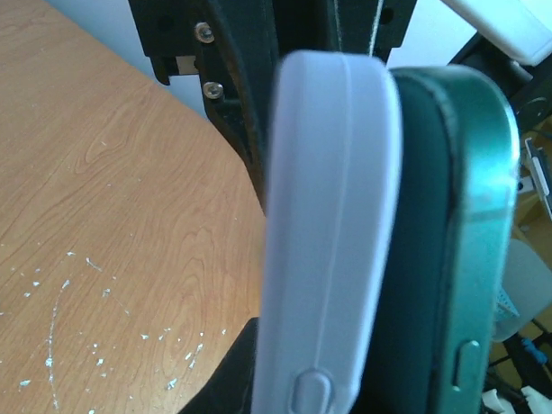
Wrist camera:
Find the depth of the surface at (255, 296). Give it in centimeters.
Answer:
Approximately 49.5 centimeters.
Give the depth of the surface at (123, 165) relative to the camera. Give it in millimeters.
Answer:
Approximately 480 millimeters.
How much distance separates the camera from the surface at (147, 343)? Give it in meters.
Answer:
Approximately 0.349 meters.
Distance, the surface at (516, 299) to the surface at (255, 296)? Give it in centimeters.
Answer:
Approximately 103.6 centimeters.
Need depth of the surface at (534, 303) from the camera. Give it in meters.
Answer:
Approximately 1.097 meters.
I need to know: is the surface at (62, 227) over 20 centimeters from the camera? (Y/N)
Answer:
Y.
